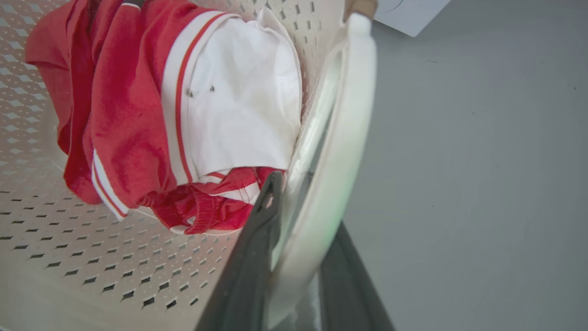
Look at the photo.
Relative to the camera, is the point at (133, 31) farther off than the point at (399, 57)? Return JSON.

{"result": false}

Quick one: depth of the point at (30, 60) (metres)? Return JSON.

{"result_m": 0.199}

Work out whether the point at (279, 94) or the point at (509, 37) is the more distant one. Return JSON.

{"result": "point at (509, 37)"}

Need to know if the point at (430, 282) is further from the camera than the point at (155, 192). Return JSON.

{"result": true}

How far from the point at (399, 57) is the point at (155, 192) (metres)? Return JSON.

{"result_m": 0.455}

Q: distance between the point at (30, 60) and the point at (279, 94) (metres)? Return JSON.

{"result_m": 0.237}

